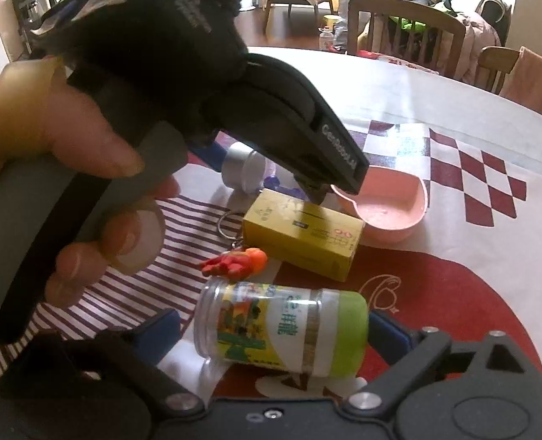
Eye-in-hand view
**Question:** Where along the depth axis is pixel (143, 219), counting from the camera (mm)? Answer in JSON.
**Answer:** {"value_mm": 111}

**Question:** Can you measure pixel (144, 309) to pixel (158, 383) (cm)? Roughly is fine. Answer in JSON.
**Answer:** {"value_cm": 14}

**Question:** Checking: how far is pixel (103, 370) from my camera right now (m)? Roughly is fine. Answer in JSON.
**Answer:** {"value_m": 0.07}

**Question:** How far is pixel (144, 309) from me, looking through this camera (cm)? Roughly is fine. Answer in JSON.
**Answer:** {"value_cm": 18}

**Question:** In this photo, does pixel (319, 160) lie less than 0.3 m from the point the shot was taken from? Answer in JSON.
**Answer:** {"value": true}

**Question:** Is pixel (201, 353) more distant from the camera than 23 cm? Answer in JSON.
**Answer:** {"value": false}

